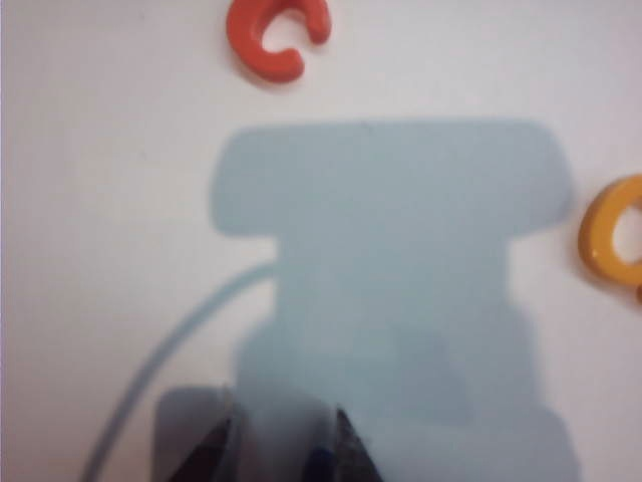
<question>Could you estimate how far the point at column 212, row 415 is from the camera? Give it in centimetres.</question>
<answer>~10.8 centimetres</answer>
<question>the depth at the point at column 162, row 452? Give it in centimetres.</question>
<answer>~11.0 centimetres</answer>
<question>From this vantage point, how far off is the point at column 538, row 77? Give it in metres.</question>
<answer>~0.100 metres</answer>
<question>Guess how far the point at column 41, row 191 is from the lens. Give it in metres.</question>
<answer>~0.116 metres</answer>
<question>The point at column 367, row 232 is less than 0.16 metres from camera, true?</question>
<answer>yep</answer>
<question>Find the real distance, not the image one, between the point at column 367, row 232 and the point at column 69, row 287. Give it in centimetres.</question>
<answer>~7.5 centimetres</answer>
